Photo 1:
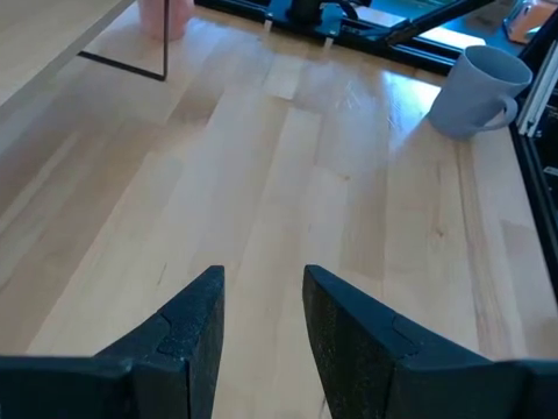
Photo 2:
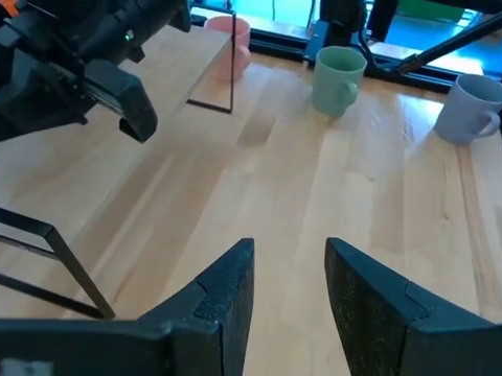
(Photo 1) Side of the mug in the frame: right.
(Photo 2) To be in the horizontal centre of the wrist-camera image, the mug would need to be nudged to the left.
